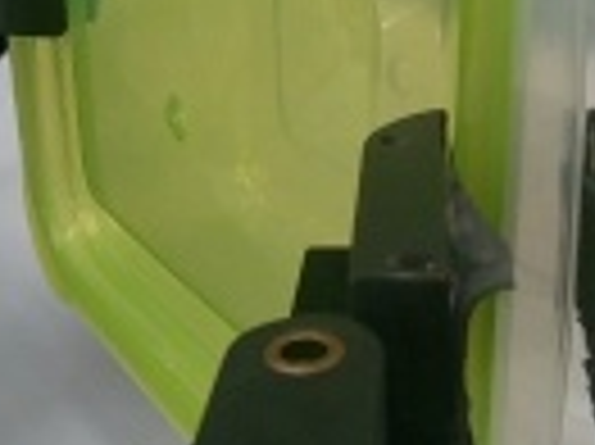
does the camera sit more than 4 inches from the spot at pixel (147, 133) Yes
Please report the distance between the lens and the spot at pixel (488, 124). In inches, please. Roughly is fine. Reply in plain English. The spot at pixel (488, 124) has a depth from the camera of 3 inches.
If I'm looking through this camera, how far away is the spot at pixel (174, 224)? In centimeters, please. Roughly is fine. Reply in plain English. The distance from the camera to the spot at pixel (174, 224) is 21 centimeters.
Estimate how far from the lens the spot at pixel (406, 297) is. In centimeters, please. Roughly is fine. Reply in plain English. The camera is separated from the spot at pixel (406, 297) by 7 centimeters.
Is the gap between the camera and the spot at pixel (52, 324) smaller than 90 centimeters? Yes
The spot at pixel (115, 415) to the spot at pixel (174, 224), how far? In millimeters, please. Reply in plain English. The Euclidean distance from the spot at pixel (115, 415) to the spot at pixel (174, 224) measures 145 millimeters.
